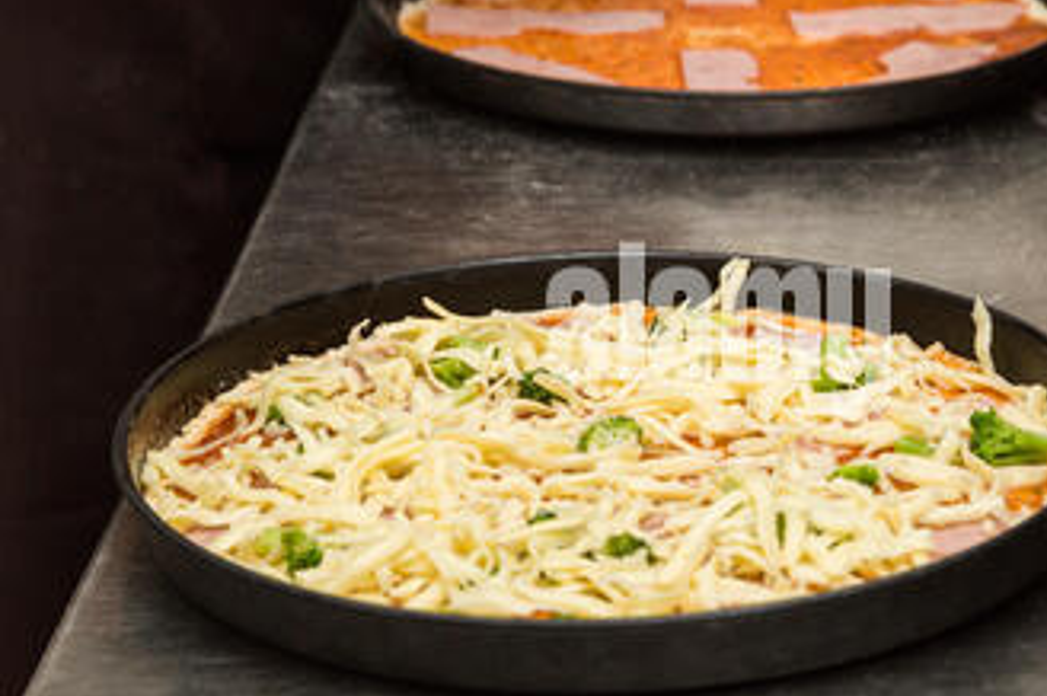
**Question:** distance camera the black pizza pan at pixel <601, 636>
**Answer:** Roughly 34.2 in

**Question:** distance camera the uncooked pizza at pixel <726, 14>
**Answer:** Roughly 59.9 in

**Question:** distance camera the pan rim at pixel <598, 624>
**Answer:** Roughly 34.1 in

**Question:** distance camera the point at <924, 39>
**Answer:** Roughly 58.3 in

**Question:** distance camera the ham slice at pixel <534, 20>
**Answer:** Roughly 59.2 in

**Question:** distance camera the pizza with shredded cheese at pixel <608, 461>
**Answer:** Roughly 38.3 in

